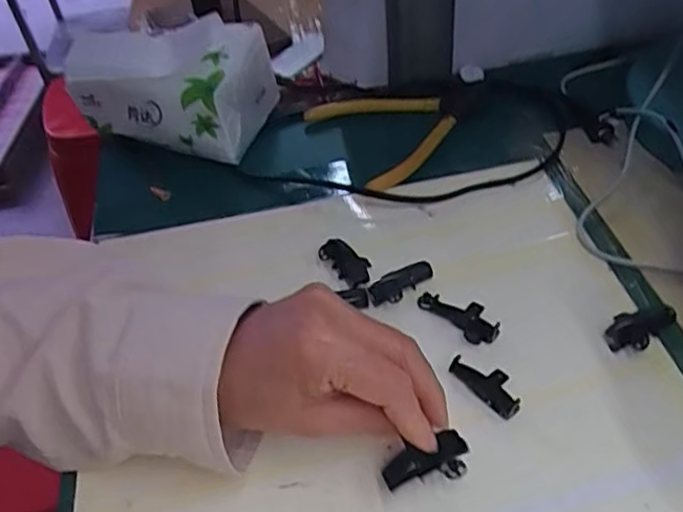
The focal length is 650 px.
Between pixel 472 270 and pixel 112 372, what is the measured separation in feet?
0.730

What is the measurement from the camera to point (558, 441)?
328 mm

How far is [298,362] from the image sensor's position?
0.882ft

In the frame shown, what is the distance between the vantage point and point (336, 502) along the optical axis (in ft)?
1.022

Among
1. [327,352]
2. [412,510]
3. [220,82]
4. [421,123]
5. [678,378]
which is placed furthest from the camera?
[421,123]

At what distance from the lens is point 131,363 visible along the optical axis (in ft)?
0.956

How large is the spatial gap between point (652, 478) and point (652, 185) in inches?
8.50

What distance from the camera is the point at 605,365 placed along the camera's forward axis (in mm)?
356

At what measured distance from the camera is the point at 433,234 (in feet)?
1.426

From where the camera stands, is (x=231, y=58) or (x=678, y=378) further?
(x=231, y=58)

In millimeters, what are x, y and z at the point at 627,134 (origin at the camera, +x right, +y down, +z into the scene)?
(210, -89, 478)

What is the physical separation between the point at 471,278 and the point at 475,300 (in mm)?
18

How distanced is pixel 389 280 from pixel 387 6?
25.1 cm

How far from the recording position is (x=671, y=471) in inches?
12.27

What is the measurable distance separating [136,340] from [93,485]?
0.089 m

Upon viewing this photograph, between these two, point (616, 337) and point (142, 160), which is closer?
point (616, 337)

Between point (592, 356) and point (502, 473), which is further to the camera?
point (592, 356)

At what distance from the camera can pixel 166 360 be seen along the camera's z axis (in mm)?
286

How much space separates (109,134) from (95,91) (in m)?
0.034

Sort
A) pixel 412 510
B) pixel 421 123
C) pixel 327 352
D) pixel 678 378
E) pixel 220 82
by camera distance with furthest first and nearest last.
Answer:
1. pixel 421 123
2. pixel 220 82
3. pixel 678 378
4. pixel 412 510
5. pixel 327 352

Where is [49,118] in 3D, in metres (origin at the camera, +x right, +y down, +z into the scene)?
(-0.604, -0.286, 1.365)

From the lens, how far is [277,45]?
0.639 meters

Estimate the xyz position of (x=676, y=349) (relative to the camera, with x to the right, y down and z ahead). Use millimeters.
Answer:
(184, 52, 358)
